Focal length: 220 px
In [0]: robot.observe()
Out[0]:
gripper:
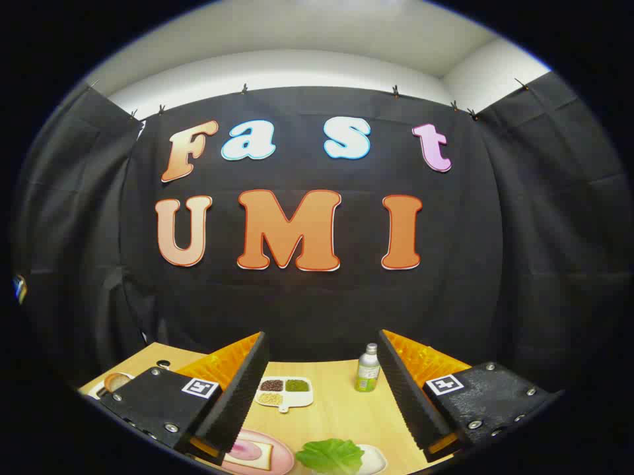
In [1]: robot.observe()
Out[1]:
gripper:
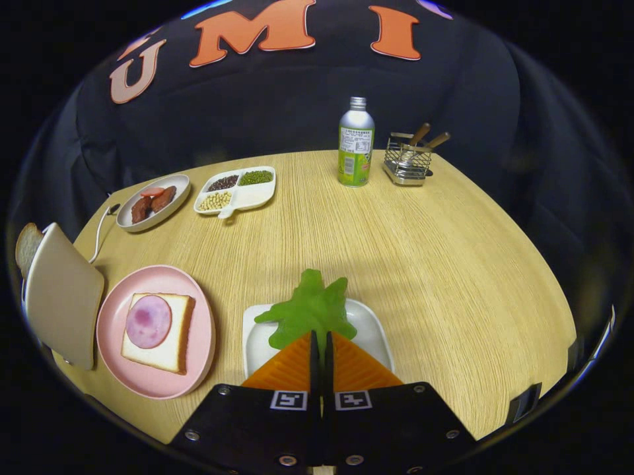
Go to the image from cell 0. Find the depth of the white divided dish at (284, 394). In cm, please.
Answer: 42.3cm.
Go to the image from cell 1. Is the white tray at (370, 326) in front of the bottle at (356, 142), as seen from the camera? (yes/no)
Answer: Yes.
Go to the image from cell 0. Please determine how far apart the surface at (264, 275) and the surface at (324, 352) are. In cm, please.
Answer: 42.4cm.
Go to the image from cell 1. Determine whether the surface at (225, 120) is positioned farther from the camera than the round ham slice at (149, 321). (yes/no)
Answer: Yes.
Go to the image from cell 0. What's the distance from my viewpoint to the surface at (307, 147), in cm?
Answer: 78.9cm.
